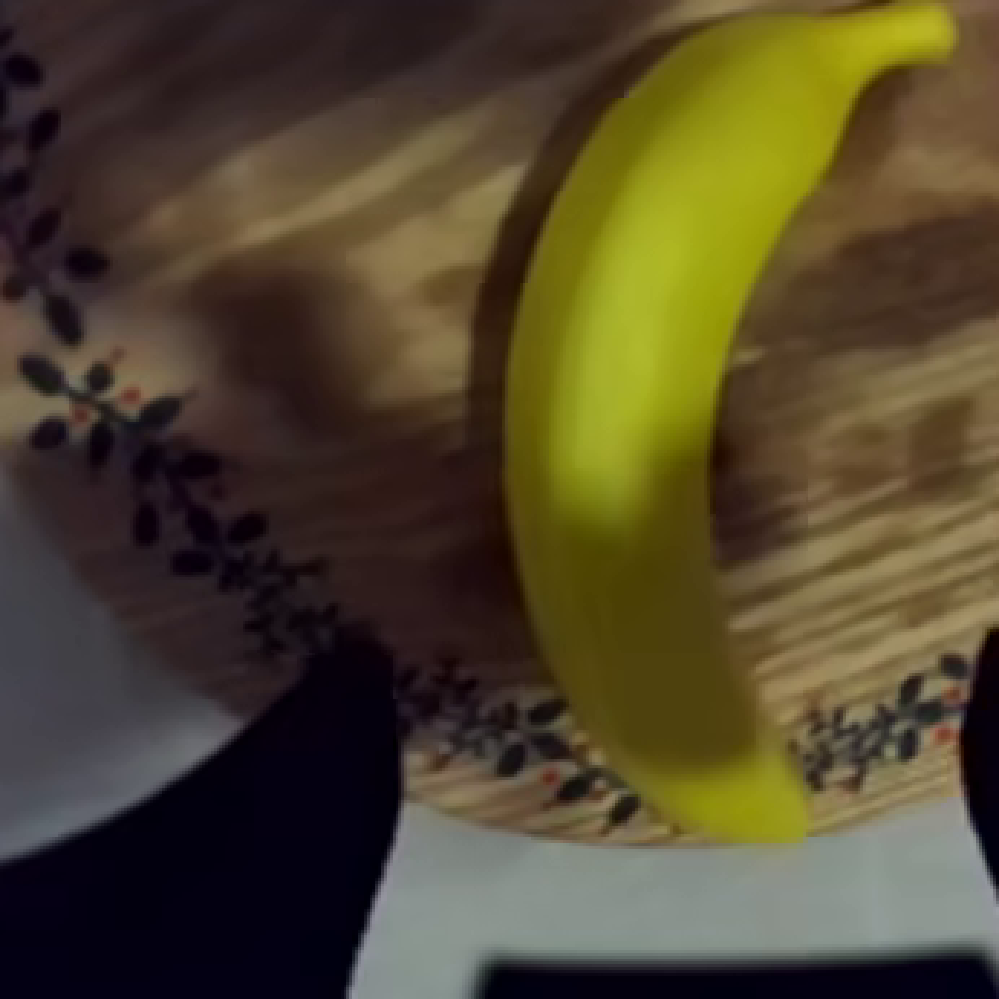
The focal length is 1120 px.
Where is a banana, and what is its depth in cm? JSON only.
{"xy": [705, 157], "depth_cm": 16.4}
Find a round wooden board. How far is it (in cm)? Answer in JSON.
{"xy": [241, 111], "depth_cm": 17.1}
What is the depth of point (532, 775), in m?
0.213
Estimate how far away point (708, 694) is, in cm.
18.2
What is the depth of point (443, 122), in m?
0.183
